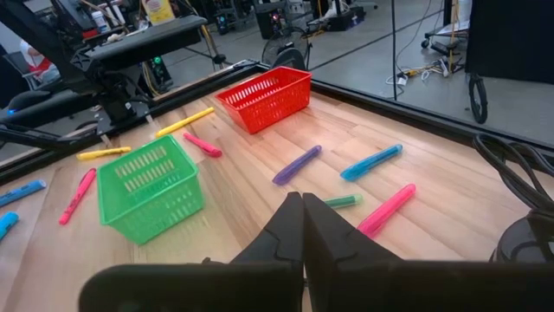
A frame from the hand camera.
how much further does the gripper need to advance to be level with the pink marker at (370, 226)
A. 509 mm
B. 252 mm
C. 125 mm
C
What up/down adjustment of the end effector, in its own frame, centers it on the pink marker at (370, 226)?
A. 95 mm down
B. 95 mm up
A
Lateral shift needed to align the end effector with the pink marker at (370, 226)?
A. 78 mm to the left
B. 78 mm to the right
B
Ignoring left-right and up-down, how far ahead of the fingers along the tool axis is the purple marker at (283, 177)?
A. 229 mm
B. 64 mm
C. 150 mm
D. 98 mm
A
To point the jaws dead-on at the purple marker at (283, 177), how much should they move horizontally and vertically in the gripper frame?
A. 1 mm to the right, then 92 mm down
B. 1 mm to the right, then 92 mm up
A
